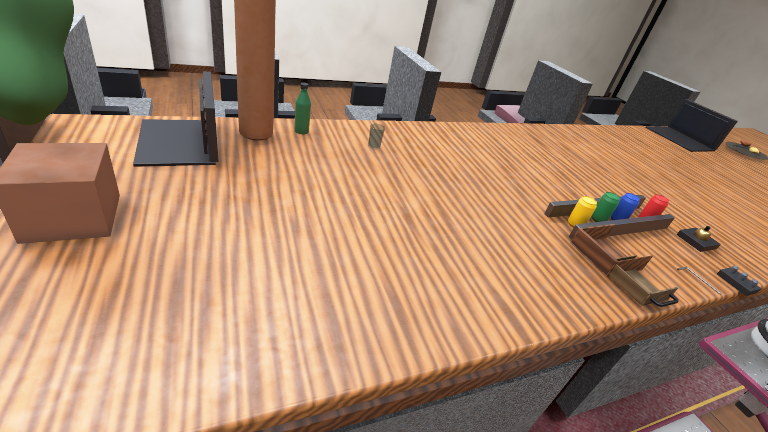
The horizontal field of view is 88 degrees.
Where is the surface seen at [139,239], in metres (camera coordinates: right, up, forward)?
(-0.673, -0.065, 1.091)

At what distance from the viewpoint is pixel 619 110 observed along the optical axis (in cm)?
595.0

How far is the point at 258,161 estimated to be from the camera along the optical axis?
152.8 cm

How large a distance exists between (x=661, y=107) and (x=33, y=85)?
4.045 m

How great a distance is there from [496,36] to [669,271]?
418.6 cm

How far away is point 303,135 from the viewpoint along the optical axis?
1772 mm

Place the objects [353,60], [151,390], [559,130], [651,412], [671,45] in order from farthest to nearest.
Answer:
[671,45], [353,60], [559,130], [651,412], [151,390]

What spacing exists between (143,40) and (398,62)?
8.434ft

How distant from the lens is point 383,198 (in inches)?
58.14

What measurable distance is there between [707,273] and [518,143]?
1.029 meters

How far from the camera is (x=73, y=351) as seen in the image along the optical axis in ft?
2.660

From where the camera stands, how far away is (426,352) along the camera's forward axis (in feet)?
3.160

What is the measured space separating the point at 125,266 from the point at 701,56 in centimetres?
707.4

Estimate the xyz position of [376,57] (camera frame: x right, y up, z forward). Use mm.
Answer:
(-84, 1772, 4435)

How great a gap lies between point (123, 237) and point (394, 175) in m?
0.958

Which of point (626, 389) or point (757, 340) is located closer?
point (757, 340)

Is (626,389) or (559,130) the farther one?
(559,130)

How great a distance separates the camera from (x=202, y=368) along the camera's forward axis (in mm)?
831

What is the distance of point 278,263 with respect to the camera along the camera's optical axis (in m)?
1.113

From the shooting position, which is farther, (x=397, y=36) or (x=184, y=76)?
(x=397, y=36)

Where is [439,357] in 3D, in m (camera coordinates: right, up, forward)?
(0.134, -0.342, 0.958)

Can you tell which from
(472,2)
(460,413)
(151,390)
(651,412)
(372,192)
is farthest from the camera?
(472,2)

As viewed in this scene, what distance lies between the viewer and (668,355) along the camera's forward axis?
1487mm
